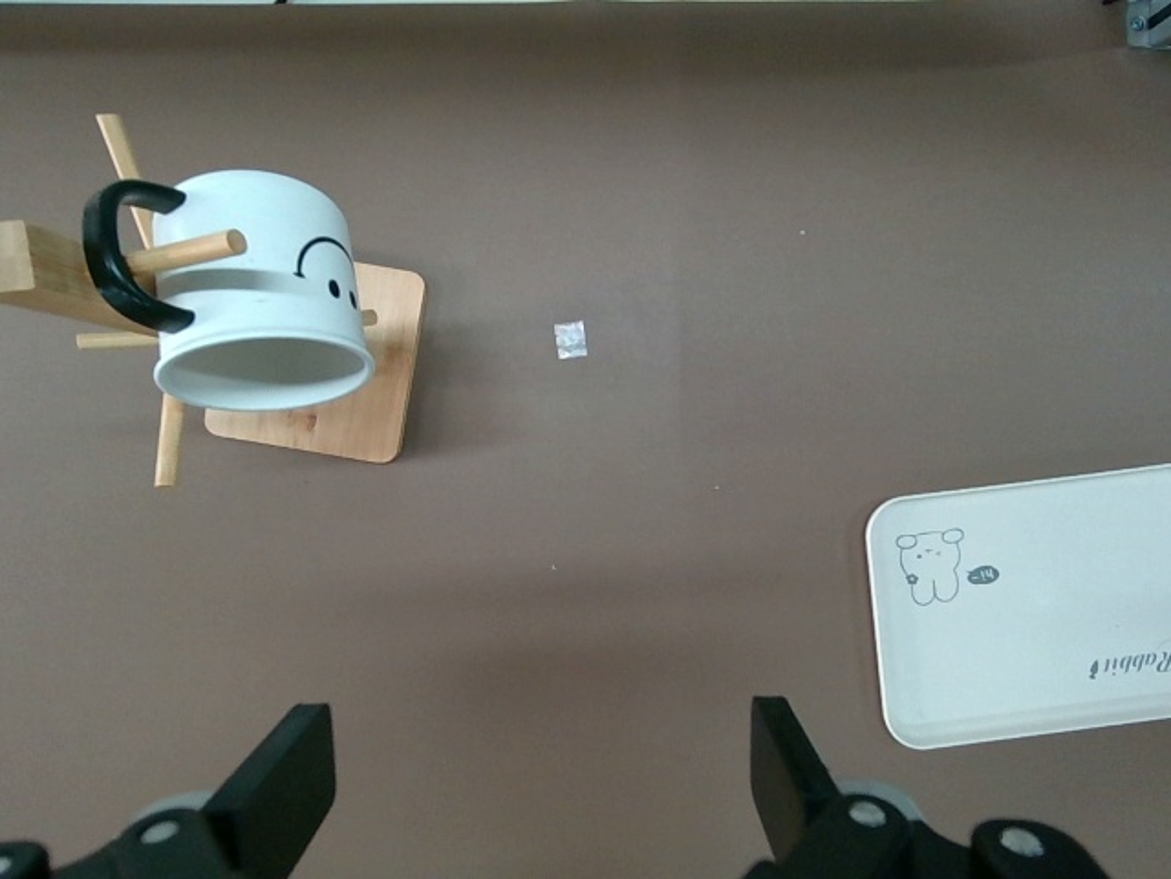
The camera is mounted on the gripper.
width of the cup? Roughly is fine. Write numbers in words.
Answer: ten centimetres
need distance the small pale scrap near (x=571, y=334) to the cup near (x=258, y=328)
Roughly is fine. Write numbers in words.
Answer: thirty-two centimetres
